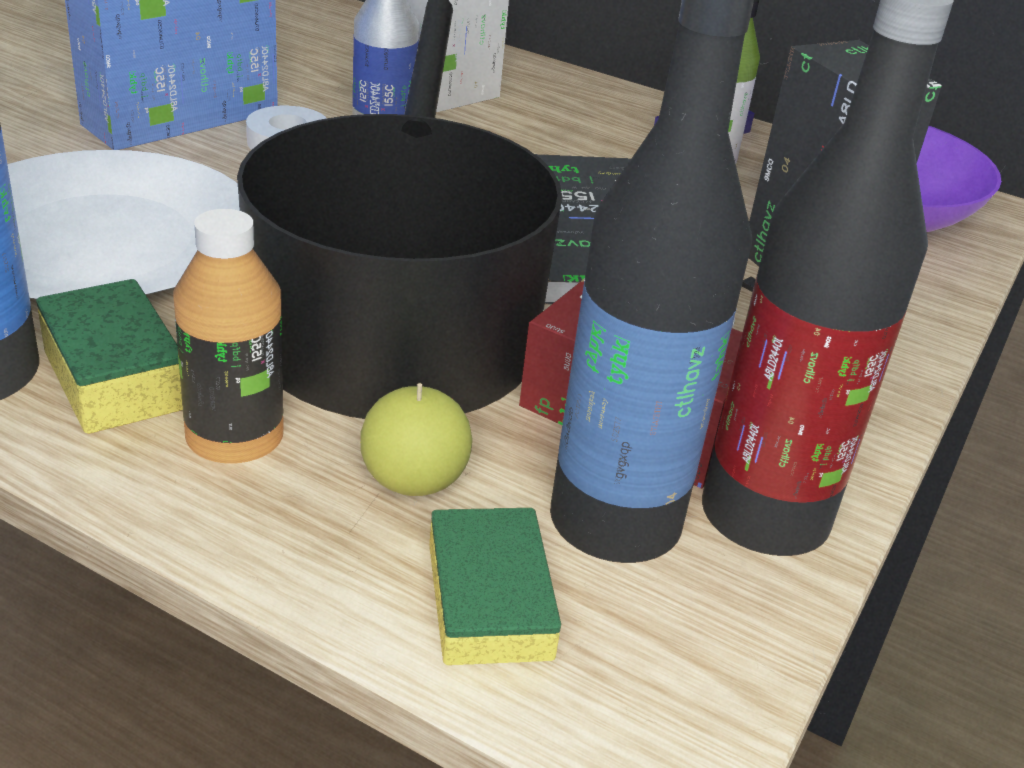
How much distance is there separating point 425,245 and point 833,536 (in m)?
0.365

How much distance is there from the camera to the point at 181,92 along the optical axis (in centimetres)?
99.9

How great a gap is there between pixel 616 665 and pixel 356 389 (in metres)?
0.235

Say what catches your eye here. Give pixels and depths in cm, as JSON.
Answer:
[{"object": "sponge", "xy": [111, 354], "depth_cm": 68.6}, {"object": "bottle", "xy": [229, 343], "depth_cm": 63.3}]

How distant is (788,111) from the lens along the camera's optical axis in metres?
0.862

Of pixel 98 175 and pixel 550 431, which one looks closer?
pixel 550 431

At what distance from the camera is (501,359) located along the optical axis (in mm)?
734

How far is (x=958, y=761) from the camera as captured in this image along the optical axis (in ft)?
5.212

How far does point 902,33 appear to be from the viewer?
1.686 ft

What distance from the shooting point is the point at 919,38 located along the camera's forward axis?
0.514 meters

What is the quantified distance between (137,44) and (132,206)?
0.475ft

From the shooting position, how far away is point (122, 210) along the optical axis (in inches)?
35.33

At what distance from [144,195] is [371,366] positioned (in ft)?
1.065

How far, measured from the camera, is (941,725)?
1636 mm

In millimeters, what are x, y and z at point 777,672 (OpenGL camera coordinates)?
(132, -144, -592)

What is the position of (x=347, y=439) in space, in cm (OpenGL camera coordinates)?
(-9.8, -3.3, -70.8)

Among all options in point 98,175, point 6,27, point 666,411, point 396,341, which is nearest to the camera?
point 666,411
